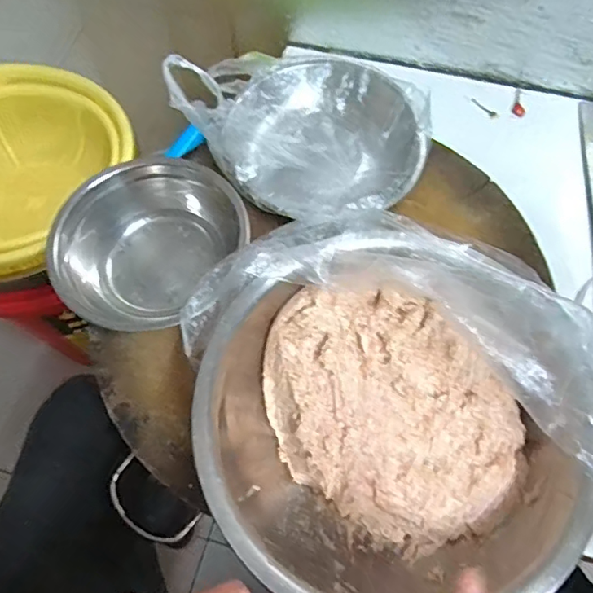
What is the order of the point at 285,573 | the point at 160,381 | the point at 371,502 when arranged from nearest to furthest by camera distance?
the point at 285,573
the point at 371,502
the point at 160,381

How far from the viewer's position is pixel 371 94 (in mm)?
538

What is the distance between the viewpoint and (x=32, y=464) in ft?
1.564

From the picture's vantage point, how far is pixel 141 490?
51.1 centimetres

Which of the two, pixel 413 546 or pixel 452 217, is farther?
pixel 452 217

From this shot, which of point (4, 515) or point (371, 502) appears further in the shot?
point (4, 515)

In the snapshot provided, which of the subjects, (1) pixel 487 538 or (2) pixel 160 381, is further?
(2) pixel 160 381

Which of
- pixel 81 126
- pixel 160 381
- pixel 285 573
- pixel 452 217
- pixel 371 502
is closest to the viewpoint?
pixel 285 573

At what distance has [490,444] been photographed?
0.371 meters

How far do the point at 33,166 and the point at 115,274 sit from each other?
422mm

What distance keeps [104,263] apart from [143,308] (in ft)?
0.179

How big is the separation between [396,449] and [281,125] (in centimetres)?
34.8

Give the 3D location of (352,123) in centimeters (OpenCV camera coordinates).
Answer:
(5.9, -18.2, 55.2)

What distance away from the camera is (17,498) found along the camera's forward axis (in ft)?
1.509

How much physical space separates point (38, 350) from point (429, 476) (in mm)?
1089

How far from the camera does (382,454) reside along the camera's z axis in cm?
36.5

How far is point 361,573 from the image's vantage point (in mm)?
361

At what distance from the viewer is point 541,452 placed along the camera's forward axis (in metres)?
0.379

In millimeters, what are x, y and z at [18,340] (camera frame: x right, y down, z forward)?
(-628, 98, 1186)

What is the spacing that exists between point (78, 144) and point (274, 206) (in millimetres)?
485

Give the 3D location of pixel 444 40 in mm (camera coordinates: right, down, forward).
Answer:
(175, -303, 622)

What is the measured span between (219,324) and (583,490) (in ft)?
0.853

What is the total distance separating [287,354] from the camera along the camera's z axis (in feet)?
1.261
